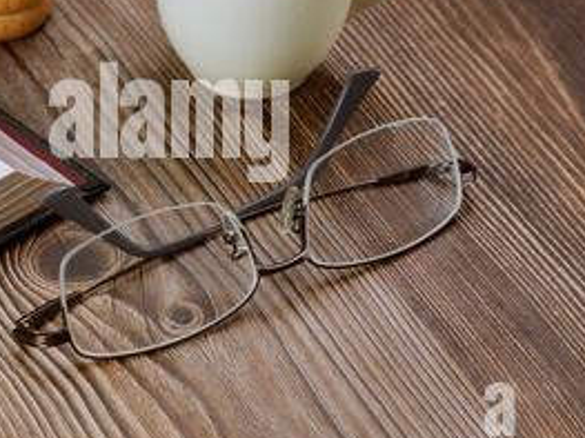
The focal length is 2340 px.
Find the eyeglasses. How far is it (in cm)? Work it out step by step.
Pixel: (250, 241)
Endpoints: (14, 334), (463, 161)
Span in pixels = √((463 − 14)² + (334 − 161)²) = 481 px
Real span ≈ 13.1 cm
Distance from the camera = focal length × real span ÷ span in pixels = 2340 × 13.1 ÷ 481 = 63.7 cm
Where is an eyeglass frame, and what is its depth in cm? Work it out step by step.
Pixel: (248, 212)
Endpoints: (12, 332), (448, 136)
Span in pixels = √((448 − 12)² + (332 − 136)²) = 478 px
Real span ≈ 12.7 cm
Distance from the camera = focal length × real span ÷ span in pixels = 2340 × 12.7 ÷ 478 = 62.2 cm
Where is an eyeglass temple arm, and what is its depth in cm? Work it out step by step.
Pixel: (323, 143)
Endpoints: (248, 219), (379, 70)
Span in pixels = √((379 − 248)² + (219 − 70)²) = 198 px
Real span ≈ 5.7 cm
Distance from the camera = focal length × real span ÷ span in pixels = 2340 × 5.7 ÷ 198 = 67.4 cm
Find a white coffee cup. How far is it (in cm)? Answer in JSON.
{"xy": [270, 1], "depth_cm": 64.8}
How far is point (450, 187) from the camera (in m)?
0.653
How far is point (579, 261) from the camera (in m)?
0.634
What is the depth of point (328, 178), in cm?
65.6
